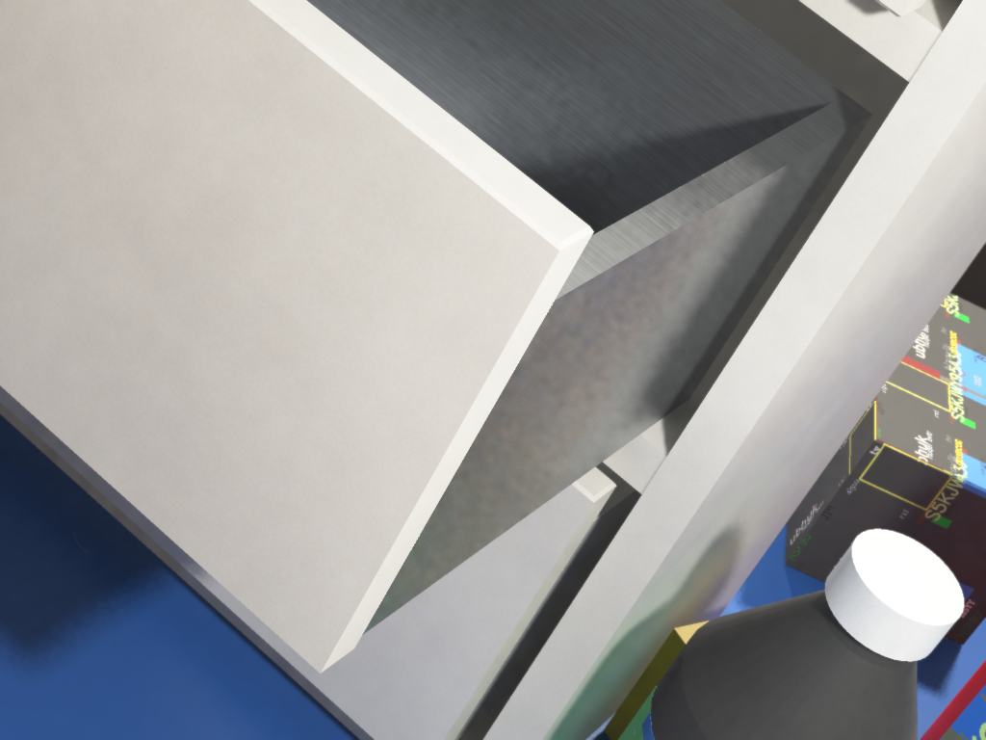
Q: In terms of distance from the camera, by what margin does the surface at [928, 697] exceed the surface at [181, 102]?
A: Roughly 36.1 centimeters.
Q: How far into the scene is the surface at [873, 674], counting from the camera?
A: Roughly 52.0 centimeters.
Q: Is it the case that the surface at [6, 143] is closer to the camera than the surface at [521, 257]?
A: Nope.
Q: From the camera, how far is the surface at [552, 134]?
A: Roughly 56.8 centimeters.
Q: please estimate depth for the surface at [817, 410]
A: Roughly 61.4 centimeters.
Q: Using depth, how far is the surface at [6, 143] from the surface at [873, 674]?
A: Roughly 23.4 centimeters.
